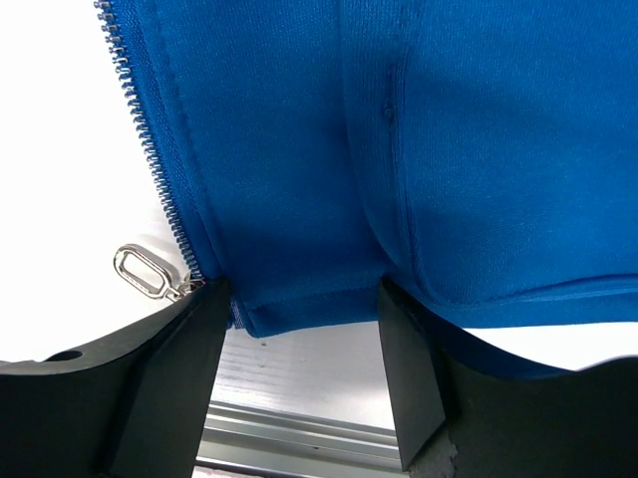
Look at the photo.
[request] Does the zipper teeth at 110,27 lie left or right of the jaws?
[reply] Left.
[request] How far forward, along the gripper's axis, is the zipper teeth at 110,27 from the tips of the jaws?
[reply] 1.3 in.
